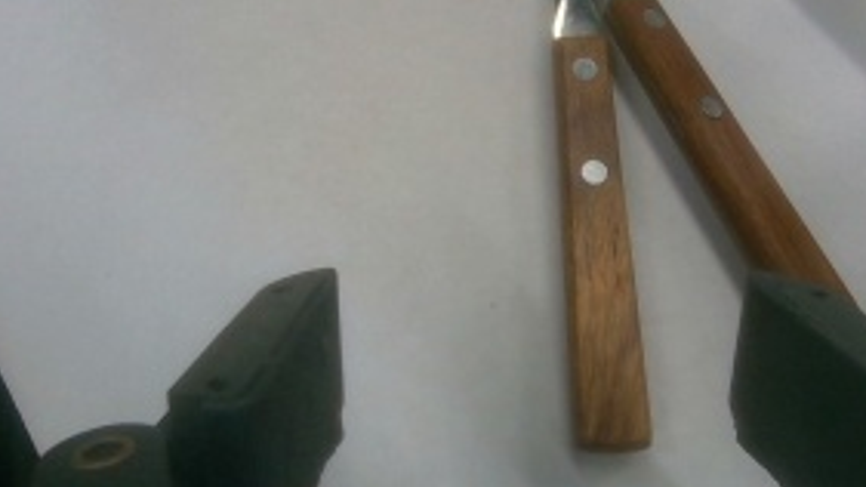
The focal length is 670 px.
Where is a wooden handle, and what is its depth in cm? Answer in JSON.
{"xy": [611, 405], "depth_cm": 13.9}
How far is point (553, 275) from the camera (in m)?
0.158
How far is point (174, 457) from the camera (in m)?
0.066
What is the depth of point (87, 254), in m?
0.161
